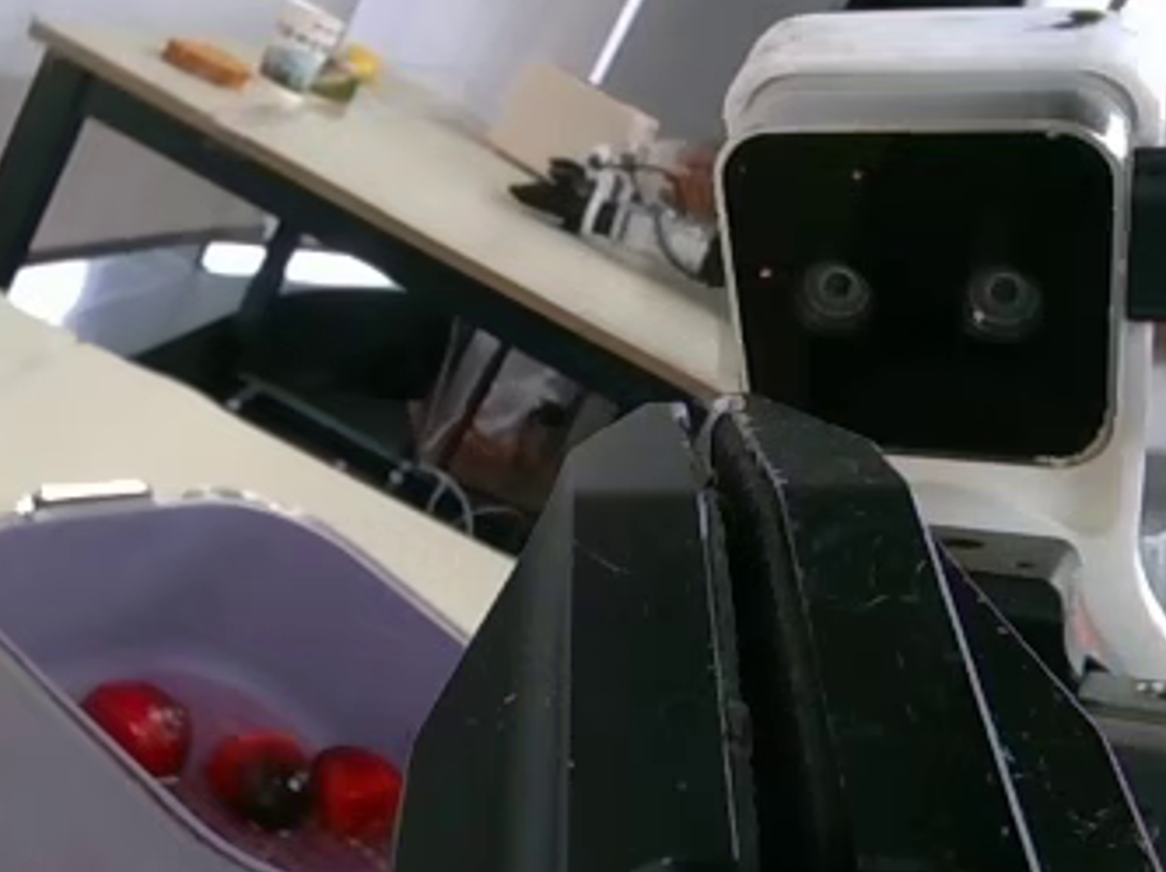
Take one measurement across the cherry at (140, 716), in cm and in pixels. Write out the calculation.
Actual size ~ 2.9 cm
Endpoints: (109, 685), (183, 759)
Size in pixels = sqrt((183 - 109)**2 + (759 - 685)**2) = 105 px
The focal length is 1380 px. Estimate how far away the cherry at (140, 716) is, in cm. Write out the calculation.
Depth = focal length * actual size / size in pixels = 1380 * 2.9 / 105 = 38.1 cm
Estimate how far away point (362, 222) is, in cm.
127.0
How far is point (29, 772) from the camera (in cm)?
29.4
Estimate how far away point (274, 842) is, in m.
0.370
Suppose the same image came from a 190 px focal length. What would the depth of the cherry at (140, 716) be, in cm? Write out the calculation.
Depth = focal length * actual size / size in pixels = 190 * 2.9 / 105 = 5.2 cm
